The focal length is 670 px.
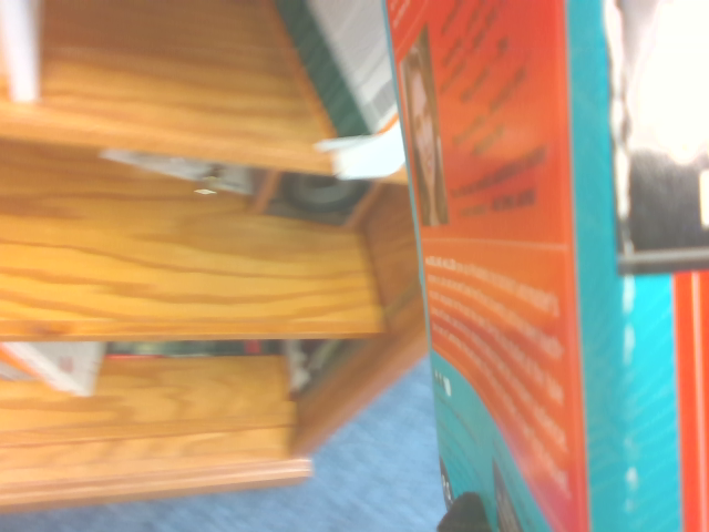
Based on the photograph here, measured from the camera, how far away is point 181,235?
79.1 cm

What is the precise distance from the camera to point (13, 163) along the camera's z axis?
74.8 cm

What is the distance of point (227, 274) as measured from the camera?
31.01 inches

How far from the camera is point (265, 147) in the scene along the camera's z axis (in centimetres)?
51.0

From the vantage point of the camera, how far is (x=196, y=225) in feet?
2.645

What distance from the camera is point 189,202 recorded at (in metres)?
0.816

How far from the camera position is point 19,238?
0.705m
